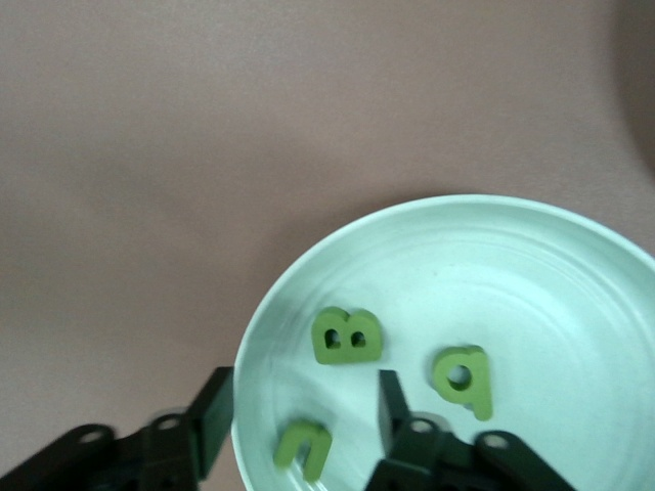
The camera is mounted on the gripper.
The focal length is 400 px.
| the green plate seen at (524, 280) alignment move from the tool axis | Right by 0.09 m and up by 0.05 m. |
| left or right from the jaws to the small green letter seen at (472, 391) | Right. |
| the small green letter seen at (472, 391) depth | 0.17 m. |
